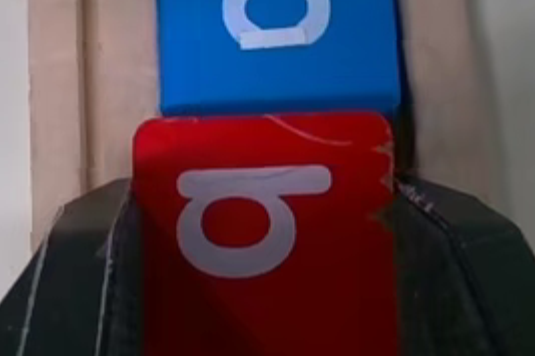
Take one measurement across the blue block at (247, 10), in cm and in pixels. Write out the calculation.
Physical size ~ 3.4 cm
Edge pixels: (159, 14), (394, 5)
Size in the image = sqrt((394 - 159)**2 + (14 - 5)**2) = 235 px
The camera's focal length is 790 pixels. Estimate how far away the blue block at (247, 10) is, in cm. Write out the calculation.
Distance = focal length * physical size / size in the image = 790 * 3.4 / 235 = 11.4 cm
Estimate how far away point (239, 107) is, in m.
0.112
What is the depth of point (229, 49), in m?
0.113
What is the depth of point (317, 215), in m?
0.097
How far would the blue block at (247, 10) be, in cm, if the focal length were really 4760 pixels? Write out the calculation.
Distance = focal length * physical size / size in the image = 4760 * 3.4 / 235 = 68.9 cm
